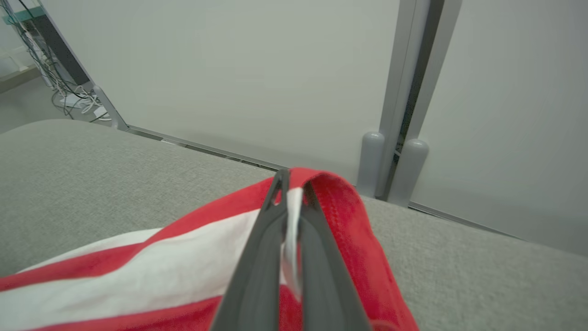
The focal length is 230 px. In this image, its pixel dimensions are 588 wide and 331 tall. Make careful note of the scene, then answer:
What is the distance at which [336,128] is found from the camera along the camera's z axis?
0.416 meters

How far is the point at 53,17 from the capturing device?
55.6 cm

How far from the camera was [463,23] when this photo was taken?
0.250 meters

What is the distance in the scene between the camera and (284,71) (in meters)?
0.385

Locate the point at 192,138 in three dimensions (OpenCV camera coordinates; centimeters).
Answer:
(-28.6, -6.9, 64.0)

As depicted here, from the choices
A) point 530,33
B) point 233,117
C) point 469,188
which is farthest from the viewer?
point 233,117

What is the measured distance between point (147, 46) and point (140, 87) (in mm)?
149

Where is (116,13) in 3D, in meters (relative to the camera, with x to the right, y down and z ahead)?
(-0.376, -0.317, 0.460)

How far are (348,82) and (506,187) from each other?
305 millimetres

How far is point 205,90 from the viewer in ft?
1.632

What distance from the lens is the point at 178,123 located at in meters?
0.627

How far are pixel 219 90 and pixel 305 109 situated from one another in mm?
196

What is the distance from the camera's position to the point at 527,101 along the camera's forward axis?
268mm

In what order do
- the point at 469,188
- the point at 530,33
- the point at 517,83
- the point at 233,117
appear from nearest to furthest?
the point at 530,33, the point at 517,83, the point at 469,188, the point at 233,117

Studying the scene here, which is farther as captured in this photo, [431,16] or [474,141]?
[474,141]

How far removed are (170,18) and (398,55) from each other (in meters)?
0.409

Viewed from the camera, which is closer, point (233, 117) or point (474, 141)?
point (474, 141)

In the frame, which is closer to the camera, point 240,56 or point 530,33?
point 530,33

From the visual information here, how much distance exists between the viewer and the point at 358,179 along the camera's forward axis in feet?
1.514

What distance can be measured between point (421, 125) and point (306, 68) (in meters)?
0.205

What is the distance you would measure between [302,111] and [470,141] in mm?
272

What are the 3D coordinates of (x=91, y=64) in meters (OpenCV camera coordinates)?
(-0.582, -0.282, 0.625)

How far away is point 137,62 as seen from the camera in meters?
0.534
